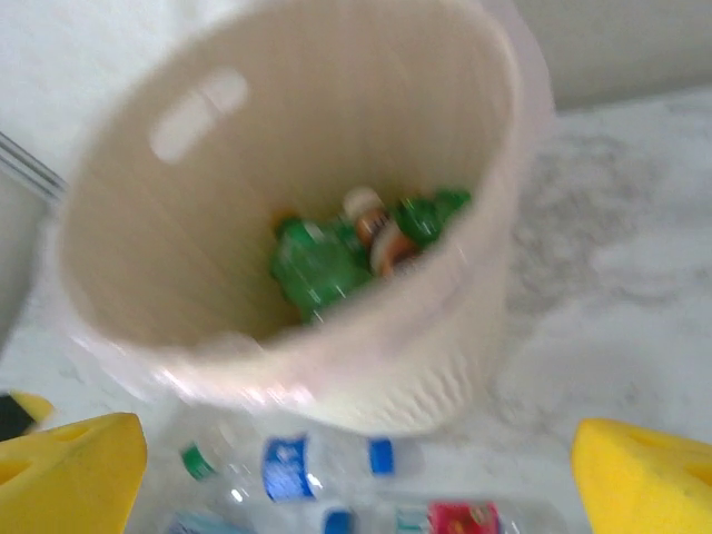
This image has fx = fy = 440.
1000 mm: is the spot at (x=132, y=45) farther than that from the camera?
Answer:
no
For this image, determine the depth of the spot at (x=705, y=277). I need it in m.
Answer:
The depth is 0.402 m.
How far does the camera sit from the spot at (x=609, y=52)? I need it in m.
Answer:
Close to 0.511 m.
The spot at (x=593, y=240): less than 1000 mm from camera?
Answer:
yes
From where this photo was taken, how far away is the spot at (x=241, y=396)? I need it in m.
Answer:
That's 0.164 m.
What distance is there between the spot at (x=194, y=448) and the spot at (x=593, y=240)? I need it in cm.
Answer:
Close to 46.1 cm.
